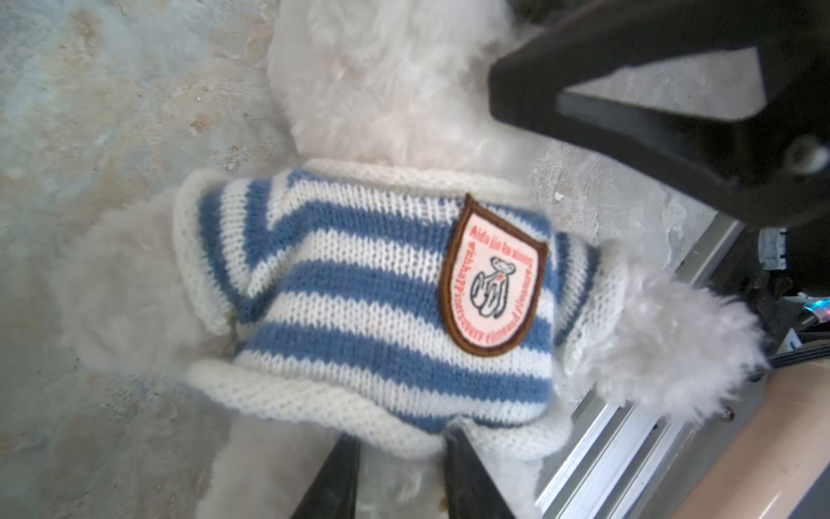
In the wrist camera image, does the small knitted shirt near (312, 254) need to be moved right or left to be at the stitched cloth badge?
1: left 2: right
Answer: 2
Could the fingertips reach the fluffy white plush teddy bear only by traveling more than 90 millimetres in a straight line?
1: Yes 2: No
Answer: 2
